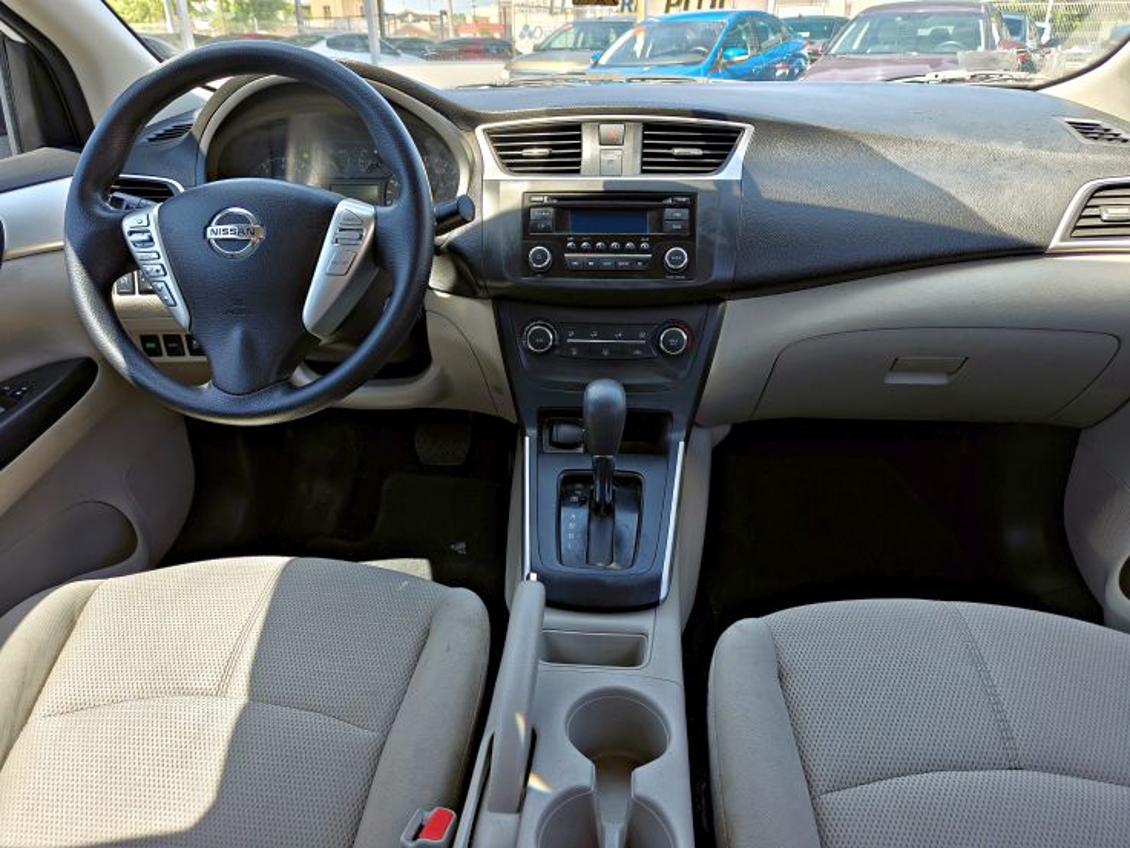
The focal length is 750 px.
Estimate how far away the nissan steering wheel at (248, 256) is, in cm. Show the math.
Endpoints: (248, 40), (248, 425)
Actual size ≈ 38.8 cm
Apparent size = 425 - 40 = 385 px
Distance = focal length · actual size / apparent size = 750 · 38.8 / 385 = 75.6 cm
